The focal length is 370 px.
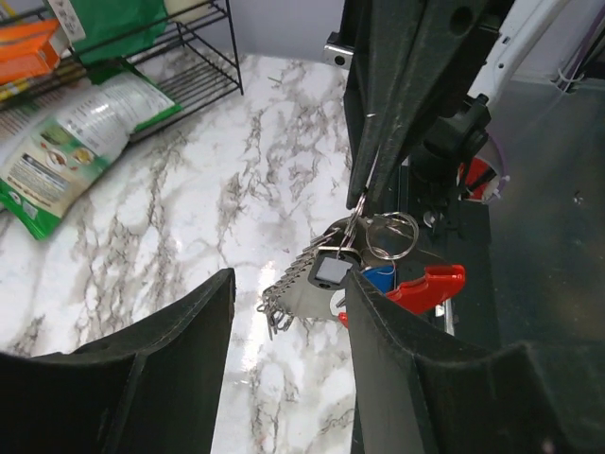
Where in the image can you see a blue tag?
[380,279]

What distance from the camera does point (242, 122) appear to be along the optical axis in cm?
61.8

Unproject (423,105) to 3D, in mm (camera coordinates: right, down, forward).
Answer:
(52, -55, 160)

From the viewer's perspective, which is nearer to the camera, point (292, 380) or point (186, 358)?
point (186, 358)

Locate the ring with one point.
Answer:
[389, 234]

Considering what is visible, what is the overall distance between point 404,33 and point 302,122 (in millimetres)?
493

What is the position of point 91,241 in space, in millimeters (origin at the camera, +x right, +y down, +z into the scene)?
(-286, 14, 491)

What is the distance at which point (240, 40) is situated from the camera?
75.4cm

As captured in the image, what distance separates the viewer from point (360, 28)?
17.4 centimetres

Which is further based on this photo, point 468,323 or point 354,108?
point 468,323

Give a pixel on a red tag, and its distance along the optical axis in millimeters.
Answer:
(432, 286), 199 millimeters

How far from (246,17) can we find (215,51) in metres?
0.098

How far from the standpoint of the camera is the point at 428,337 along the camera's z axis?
80 millimetres

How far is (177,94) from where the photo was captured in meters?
0.649

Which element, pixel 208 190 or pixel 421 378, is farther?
pixel 208 190

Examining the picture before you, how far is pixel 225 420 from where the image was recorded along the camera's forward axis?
38.3cm

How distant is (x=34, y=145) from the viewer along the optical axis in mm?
458

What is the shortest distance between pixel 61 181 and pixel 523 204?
63.8 centimetres

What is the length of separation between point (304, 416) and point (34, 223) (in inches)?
16.26

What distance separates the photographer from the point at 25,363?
4.1 centimetres
